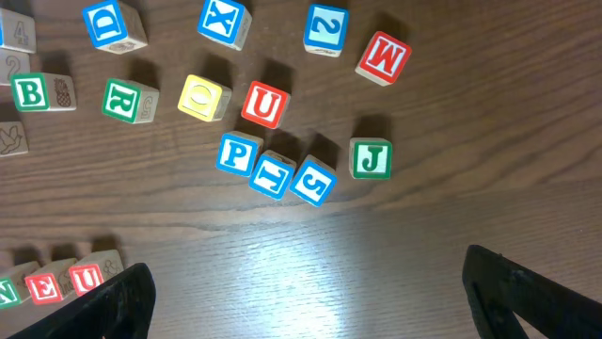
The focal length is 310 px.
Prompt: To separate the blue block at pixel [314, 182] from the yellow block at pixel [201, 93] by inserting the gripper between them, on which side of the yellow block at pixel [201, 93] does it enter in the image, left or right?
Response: right

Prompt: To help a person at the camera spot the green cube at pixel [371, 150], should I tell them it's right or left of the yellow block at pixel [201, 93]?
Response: right

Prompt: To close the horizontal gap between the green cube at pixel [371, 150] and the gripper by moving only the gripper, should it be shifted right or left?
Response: right

